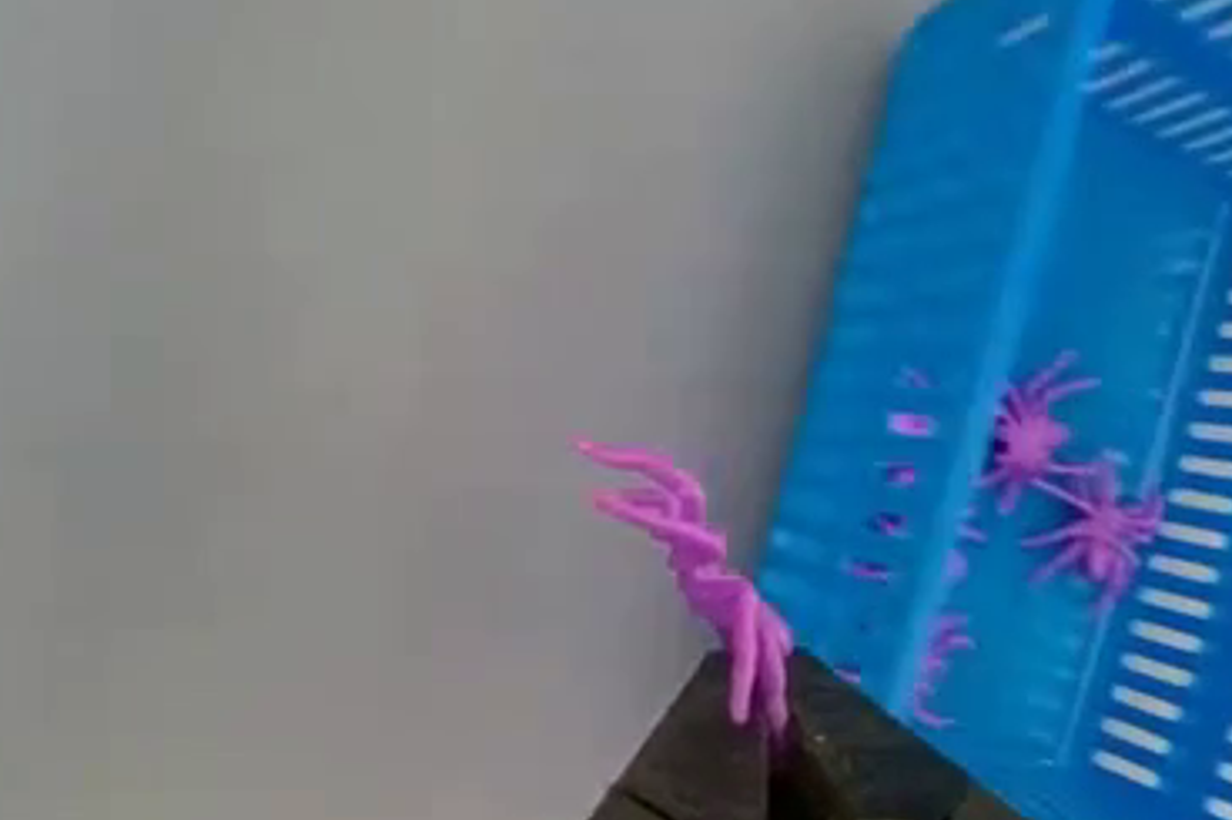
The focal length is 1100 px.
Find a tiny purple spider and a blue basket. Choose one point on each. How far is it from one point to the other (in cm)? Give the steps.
Tiny purple spider: at (1109, 530), depth ≈ 21.6 cm
Blue basket: at (1230, 169), depth ≈ 21.0 cm
Offset in the image plane ≈ 7.3 cm
Depth offset = 21.6 - 21.0 = 0.6 cm
Distance = √(offset in the image plane² + depth offset²) = √(7.3² + 0.6²) = 7.3 cm
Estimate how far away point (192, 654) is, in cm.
15.4
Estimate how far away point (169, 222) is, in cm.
14.4
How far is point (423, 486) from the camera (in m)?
0.17
